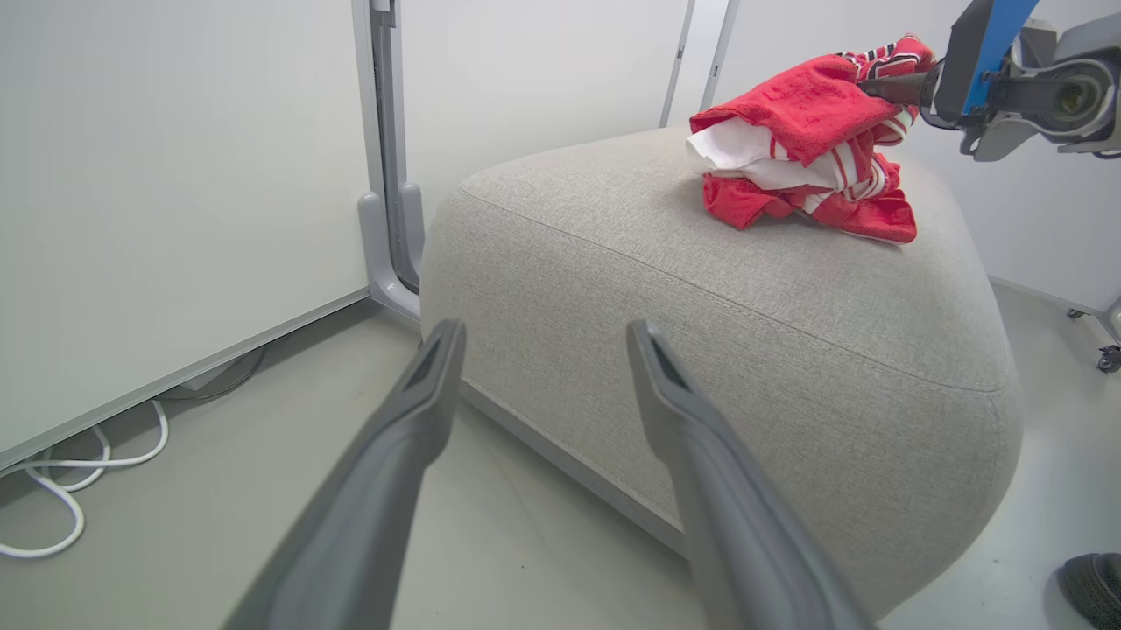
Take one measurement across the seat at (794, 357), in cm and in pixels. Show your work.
Actual span ≈ 53.1 cm
Edges: (428, 233), (1022, 435)
Span in pixels = √((1022 - 428)² + (435 - 233)²) = 627 px
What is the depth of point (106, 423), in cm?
52.9
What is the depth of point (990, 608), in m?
0.46
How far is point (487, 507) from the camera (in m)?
0.51
